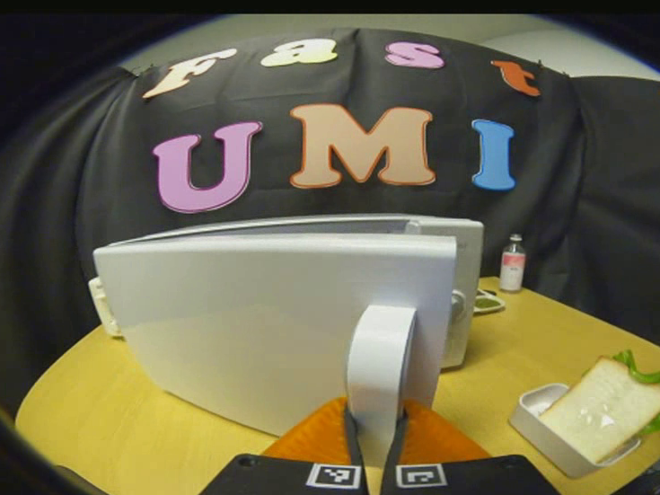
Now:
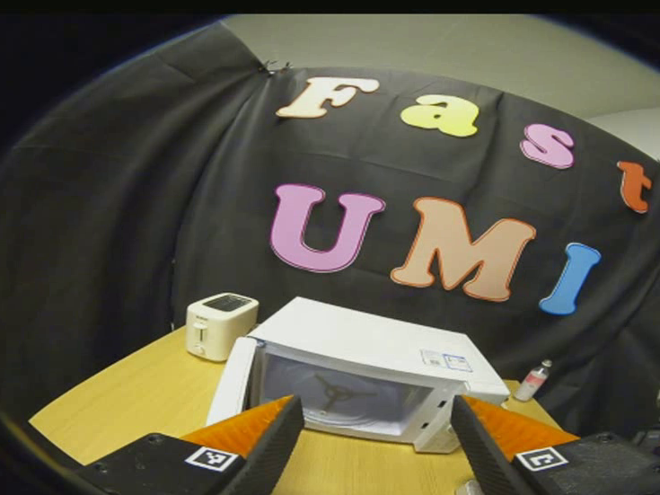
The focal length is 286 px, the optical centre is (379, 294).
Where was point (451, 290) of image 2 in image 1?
[365, 182]
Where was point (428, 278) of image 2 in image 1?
[335, 176]
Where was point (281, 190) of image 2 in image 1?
[158, 149]
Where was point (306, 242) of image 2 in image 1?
[195, 183]
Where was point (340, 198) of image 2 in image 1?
[215, 133]
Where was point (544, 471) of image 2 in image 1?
on the gripper
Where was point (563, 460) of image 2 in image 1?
on the gripper
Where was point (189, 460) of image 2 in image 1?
on the gripper
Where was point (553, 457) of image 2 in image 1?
on the gripper
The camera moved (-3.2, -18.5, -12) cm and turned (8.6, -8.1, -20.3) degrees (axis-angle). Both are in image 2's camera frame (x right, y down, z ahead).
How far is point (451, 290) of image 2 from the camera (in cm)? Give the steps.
In image 1: (365, 182)
Lens distortion: too large to triangulate
Depth by eye: about 82.9 cm
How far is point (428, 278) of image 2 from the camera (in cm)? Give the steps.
In image 1: (335, 176)
Lens distortion: too large to triangulate
Depth by eye: about 83.6 cm
